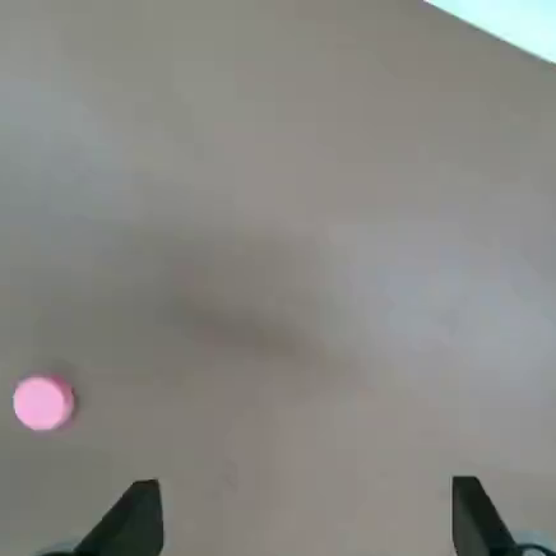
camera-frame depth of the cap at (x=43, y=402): 37.3 cm
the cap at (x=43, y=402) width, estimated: 4.4 cm
